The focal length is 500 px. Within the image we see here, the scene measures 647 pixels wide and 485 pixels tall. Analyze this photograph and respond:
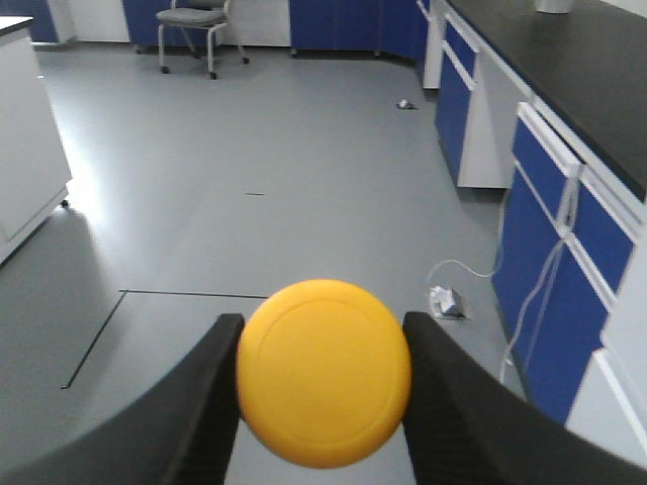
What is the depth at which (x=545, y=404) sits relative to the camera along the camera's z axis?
1.18 metres

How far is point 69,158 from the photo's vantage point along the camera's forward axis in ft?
8.79

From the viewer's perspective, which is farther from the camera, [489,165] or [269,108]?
[269,108]

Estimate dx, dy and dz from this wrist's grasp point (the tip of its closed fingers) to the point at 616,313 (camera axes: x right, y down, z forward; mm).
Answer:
(383, 85, 538)

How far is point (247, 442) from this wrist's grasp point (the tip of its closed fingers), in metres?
1.29

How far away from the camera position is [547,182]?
115.6 centimetres

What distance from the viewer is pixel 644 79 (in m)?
1.25

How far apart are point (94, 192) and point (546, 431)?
2.54m

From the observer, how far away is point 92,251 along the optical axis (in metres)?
1.95

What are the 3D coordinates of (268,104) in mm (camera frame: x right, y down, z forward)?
(-372, -830, 3413)

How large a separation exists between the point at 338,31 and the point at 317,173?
7.539 feet

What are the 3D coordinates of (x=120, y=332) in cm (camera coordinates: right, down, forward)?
(-62.9, 33.4, 156.6)

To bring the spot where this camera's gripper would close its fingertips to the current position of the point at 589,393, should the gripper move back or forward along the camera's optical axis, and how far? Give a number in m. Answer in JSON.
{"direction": "forward", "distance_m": 0.589}

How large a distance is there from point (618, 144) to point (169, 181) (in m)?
1.99

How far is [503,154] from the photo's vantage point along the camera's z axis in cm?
215.9

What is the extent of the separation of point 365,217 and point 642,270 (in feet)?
5.15

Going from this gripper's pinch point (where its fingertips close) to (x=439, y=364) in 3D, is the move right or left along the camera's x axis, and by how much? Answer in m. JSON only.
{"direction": "right", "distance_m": 0.020}

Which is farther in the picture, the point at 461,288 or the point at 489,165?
the point at 489,165

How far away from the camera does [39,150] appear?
2.00 m

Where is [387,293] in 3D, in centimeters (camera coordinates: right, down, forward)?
(22.4, 23.5, 172.8)

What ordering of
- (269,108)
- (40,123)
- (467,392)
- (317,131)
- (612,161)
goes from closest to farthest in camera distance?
(467,392) < (612,161) < (40,123) < (317,131) < (269,108)

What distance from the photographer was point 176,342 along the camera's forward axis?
153.1 centimetres

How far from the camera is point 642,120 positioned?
1015 mm

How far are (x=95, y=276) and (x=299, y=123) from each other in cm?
166.9

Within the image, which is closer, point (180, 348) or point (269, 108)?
point (180, 348)

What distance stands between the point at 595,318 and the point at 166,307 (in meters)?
1.26

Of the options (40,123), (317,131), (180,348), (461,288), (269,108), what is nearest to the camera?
(180,348)
